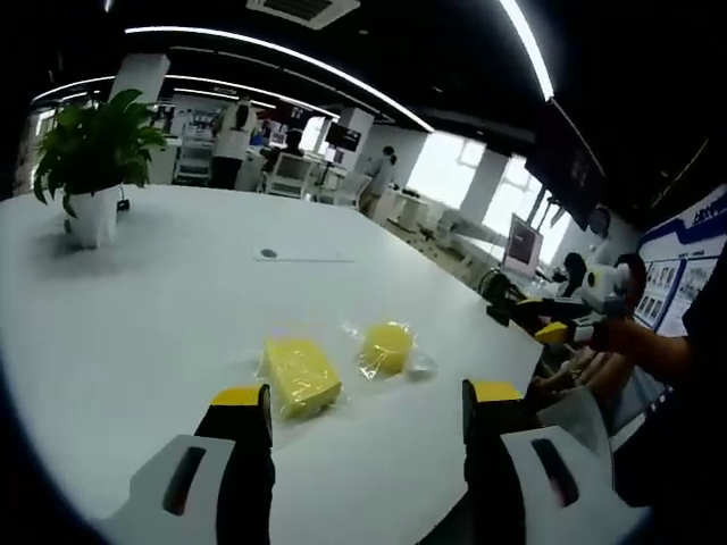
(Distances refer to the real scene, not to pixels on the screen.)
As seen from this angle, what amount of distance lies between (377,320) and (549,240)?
4.524 meters

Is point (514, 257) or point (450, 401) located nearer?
point (450, 401)

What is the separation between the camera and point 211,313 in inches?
12.12

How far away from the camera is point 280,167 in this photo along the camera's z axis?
7.906 feet

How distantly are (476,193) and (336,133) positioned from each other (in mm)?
3170

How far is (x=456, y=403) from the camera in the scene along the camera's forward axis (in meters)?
0.332

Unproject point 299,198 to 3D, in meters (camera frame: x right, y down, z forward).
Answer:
(-0.837, -0.906, 2.758)

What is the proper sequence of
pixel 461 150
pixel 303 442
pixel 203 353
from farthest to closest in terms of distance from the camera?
pixel 461 150, pixel 203 353, pixel 303 442

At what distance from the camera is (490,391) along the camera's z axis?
0.084 m

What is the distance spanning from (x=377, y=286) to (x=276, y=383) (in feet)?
1.329

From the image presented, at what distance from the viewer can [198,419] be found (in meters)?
0.169

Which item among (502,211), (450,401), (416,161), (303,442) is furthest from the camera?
(416,161)

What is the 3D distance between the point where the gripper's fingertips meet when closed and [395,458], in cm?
19.7

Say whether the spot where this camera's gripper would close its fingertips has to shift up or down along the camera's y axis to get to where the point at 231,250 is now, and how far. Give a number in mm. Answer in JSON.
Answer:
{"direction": "up", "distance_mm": 101}

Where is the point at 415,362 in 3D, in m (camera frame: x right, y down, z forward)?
(0.082, 0.156, 0.390)

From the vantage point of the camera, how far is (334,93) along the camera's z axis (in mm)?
4828

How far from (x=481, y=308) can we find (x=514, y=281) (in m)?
0.228

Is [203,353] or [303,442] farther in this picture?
[203,353]

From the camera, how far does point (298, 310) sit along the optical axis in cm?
40.6

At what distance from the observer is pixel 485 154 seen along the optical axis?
14.431 ft

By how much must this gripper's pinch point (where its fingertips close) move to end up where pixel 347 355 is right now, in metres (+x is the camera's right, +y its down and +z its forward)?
(-0.030, 0.078, 0.230)

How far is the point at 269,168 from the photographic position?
8.173 ft

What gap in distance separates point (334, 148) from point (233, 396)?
394.9 cm

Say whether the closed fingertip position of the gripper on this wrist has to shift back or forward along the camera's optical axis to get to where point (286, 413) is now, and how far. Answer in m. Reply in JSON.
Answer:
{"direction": "forward", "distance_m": 0.095}

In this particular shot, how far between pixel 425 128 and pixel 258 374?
639.7cm

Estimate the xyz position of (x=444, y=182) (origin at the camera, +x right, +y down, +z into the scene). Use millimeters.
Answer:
(1771, -2079, 5080)

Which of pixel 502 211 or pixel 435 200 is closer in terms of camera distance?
pixel 502 211
